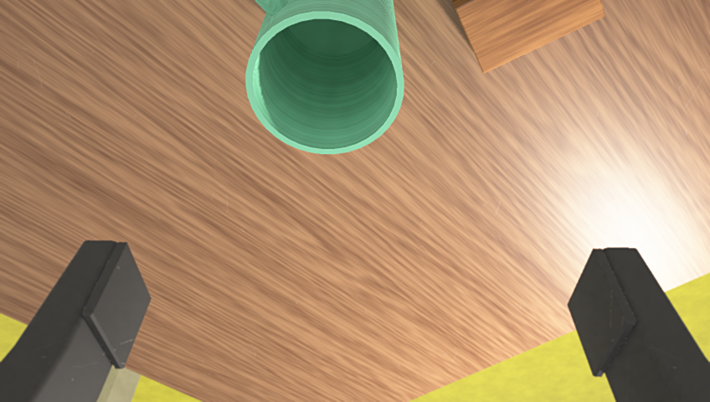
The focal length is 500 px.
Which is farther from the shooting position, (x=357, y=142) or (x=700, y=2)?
(x=700, y=2)

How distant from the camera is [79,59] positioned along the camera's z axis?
326 millimetres

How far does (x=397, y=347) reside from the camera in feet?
1.78

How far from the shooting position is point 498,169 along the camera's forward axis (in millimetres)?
383

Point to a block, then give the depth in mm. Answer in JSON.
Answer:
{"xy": [520, 25], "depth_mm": 285}

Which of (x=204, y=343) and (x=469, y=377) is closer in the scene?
(x=204, y=343)

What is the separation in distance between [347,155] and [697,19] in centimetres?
23.7

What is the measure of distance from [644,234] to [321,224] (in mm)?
273

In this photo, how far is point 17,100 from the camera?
347mm

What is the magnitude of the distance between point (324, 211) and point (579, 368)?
79.57 inches

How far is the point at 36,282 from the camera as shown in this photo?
475mm

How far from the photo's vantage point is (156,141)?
14.49 inches

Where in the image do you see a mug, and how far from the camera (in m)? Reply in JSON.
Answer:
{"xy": [326, 73], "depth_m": 0.299}

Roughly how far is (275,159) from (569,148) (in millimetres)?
218

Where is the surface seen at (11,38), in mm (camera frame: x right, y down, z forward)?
(-216, -102, 317)

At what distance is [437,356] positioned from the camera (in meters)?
0.55

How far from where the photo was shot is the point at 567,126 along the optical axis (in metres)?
0.36

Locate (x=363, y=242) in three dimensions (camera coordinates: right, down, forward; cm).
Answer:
(0.8, 3.6, 43.6)

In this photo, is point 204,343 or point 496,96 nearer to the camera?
point 496,96
